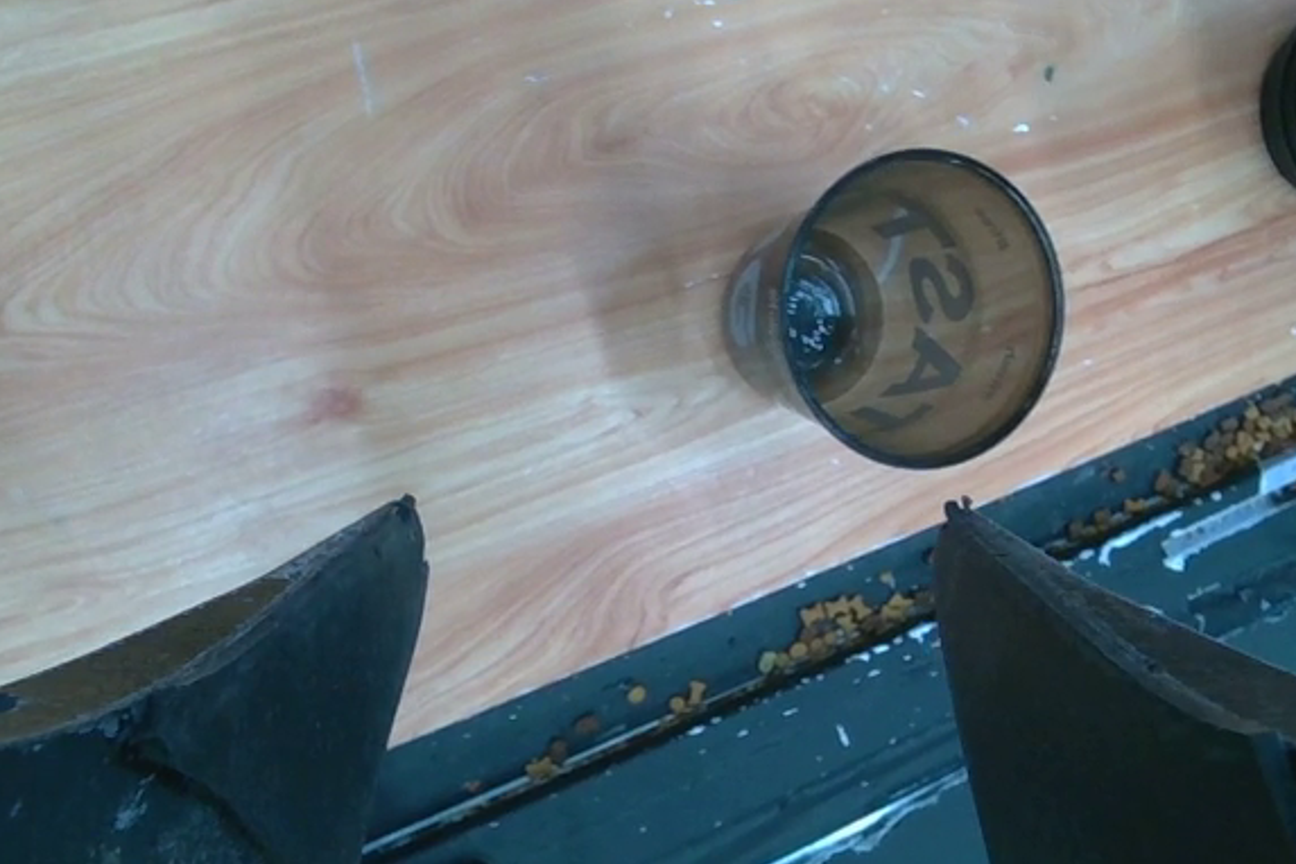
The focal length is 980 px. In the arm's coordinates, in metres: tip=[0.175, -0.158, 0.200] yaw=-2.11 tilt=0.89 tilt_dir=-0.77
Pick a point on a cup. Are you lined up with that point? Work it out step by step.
Cup: pixel (892, 310)
Spot straight below the gripper: (518, 444)
Error right in the picture ~ 0.130 m
Error up in the picture ~ 0.049 m
Picture right, in the arm's axes = (cos(yaw), sin(yaw)) = (cos(-2.11), sin(-2.11)) = (-0.513, -0.858)
Picture up, in the arm's axes = (-sin(yaw), cos(yaw)) = (0.858, -0.513)
Move = error right * picture right + error up * picture up = 0.130 * (-0.513, -0.858) + 0.049 * (0.858, -0.513) = (-0.025, -0.137) m
New position = tip + move = (0.175, -0.158) + (-0.025, -0.137) = (0.150, -0.295) m
Distance to move = sqrt((-0.025)**2 + (-0.137)**2) = 0.139 m
Lined up (within 0.02 m)? 0.139 >= 0.02, so no
